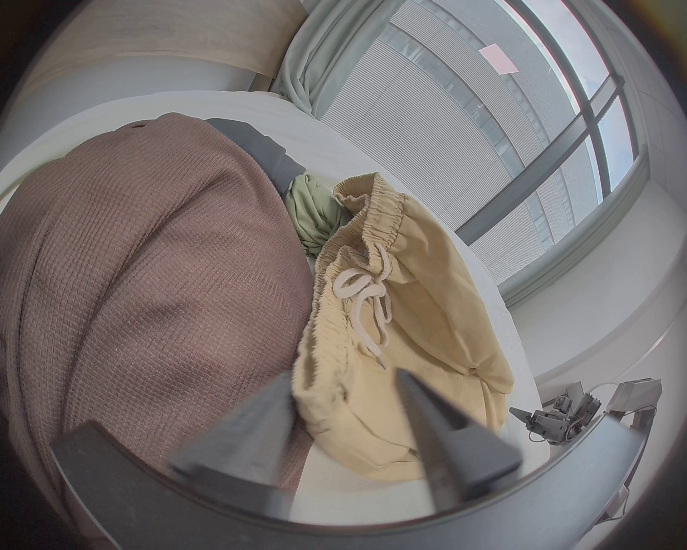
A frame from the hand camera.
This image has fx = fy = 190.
From this vantage point, how far off is pixel (250,314)? 94 mm
How far away does pixel (209,392) sit from the point where this was shot? 61 mm
what is distance between pixel (427,217) and pixel (209,392) 179 mm
How far away from the viewer does pixel (466,368) sit? 194 mm
Which of pixel (293,343) and pixel (480,357) is at the front, depth-wise? Pixel (293,343)
distance from camera to pixel (427,217)? 141 mm
Say the depth of pixel (274,234). 137 mm
